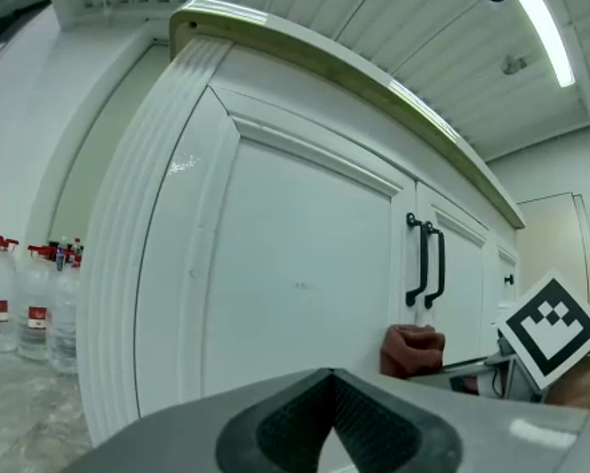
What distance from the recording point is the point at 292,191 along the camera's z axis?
0.192m

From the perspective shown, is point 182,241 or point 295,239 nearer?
point 182,241

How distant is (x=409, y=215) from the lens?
239 mm

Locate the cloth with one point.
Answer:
[413, 348]

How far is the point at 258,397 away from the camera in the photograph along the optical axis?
0.226ft

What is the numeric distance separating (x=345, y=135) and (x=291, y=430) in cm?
26.8

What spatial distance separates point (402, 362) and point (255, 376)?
0.147 meters

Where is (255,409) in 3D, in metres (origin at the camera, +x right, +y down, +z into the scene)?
(-0.017, 0.063, 0.059)

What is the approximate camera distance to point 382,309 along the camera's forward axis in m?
0.200

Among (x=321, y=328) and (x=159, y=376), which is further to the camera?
(x=321, y=328)

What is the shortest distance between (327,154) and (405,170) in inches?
5.06

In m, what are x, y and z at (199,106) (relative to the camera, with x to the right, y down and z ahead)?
(-0.091, -0.122, 0.171)

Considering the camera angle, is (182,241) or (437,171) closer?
(182,241)

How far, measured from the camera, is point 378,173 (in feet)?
0.774

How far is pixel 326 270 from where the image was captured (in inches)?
7.34

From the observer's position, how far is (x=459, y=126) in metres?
2.119

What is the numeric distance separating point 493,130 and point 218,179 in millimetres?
3590

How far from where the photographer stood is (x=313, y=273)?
18.1cm
